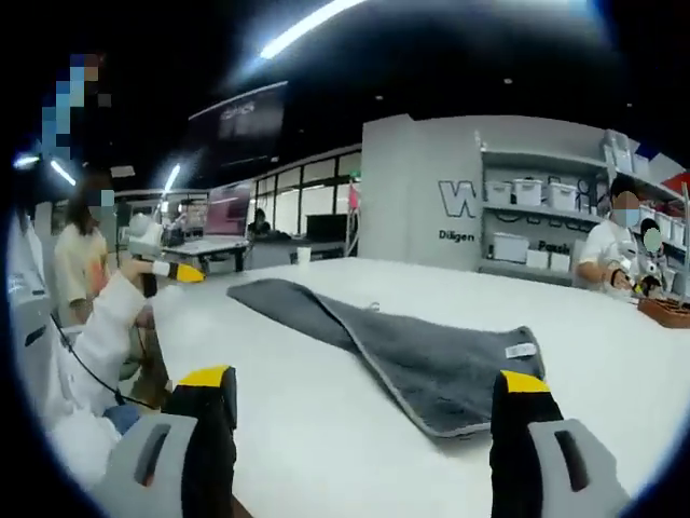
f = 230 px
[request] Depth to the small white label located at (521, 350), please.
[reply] 0.285 m.
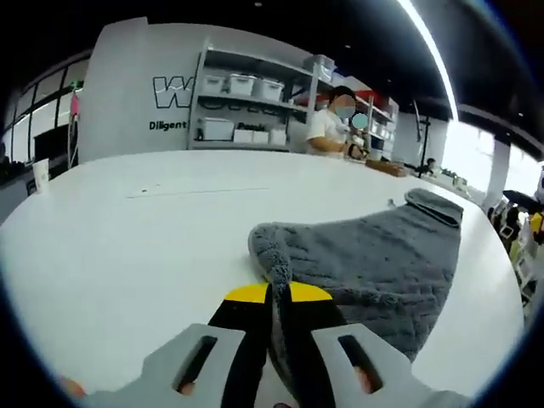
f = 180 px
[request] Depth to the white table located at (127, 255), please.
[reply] 0.120 m.
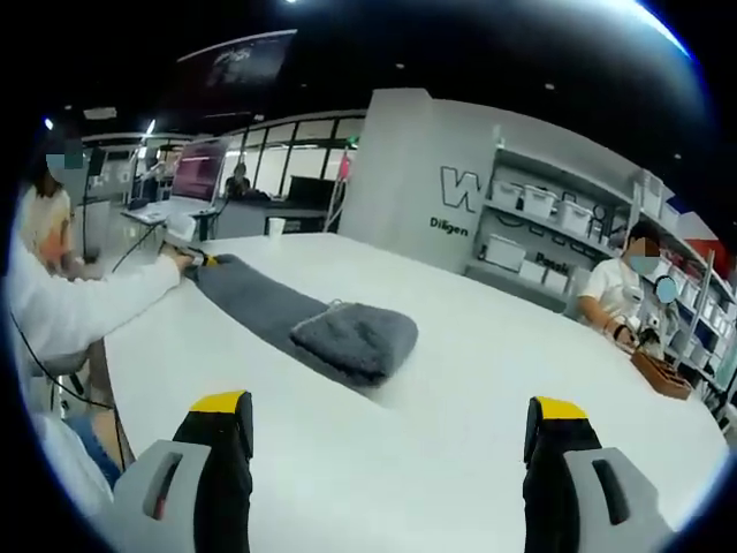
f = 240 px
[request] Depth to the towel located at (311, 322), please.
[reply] 0.366 m.
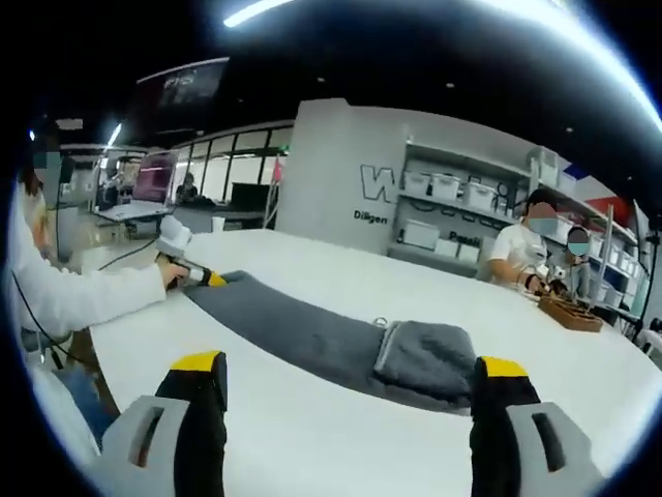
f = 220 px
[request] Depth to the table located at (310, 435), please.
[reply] 0.164 m.
